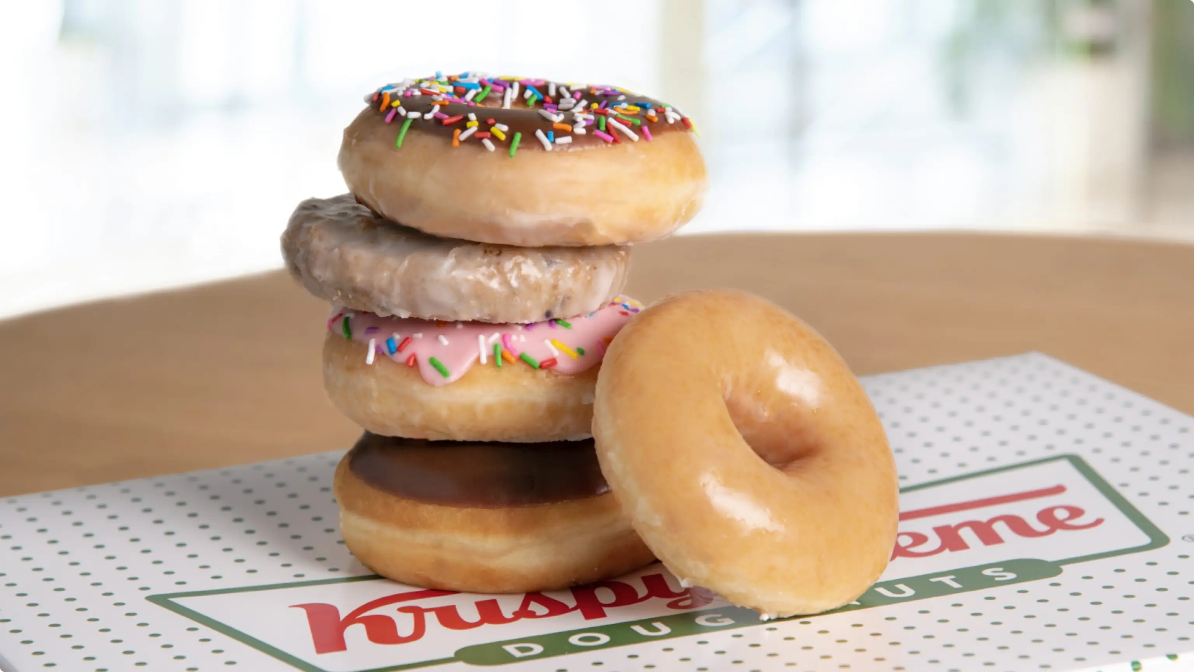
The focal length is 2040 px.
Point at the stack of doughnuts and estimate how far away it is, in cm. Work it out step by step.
Position in the image: (486, 317)
Edges: (458, 590), (511, 77)
Size in pixels = √((511 − 458)² + (590 − 77)²) = 516 px
Actual size ≈ 13.0 cm
Distance from the camera = focal length × actual size / size in pixels = 2040 × 13.0 / 516 = 51.4 cm
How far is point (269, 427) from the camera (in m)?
0.67
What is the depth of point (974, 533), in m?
0.56
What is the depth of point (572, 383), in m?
0.52
